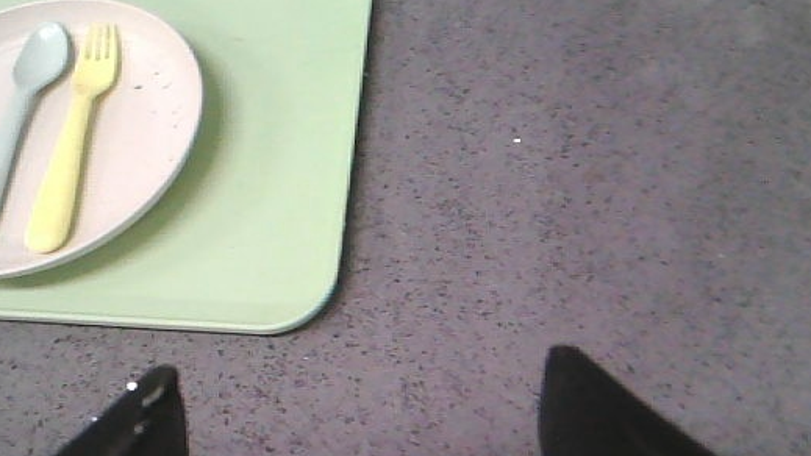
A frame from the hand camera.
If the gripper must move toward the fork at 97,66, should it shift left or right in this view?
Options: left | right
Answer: left
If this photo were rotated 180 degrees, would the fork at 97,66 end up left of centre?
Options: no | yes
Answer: no
